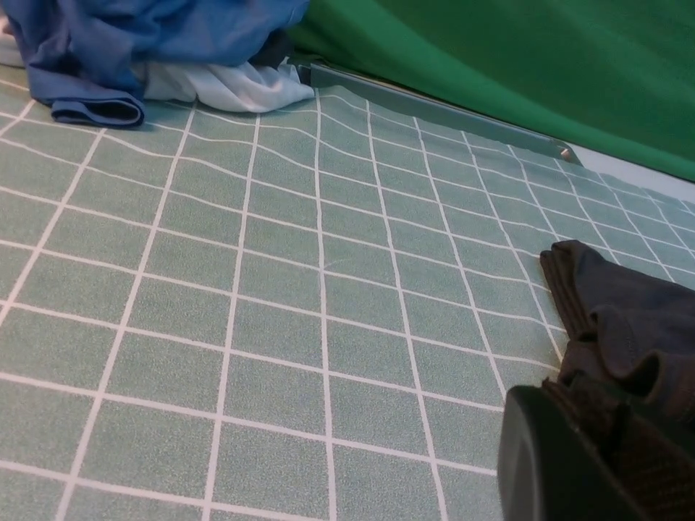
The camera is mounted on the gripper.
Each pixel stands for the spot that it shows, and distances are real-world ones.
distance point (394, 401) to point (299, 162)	0.214 m
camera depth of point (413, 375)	0.332 m
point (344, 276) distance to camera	0.378 m
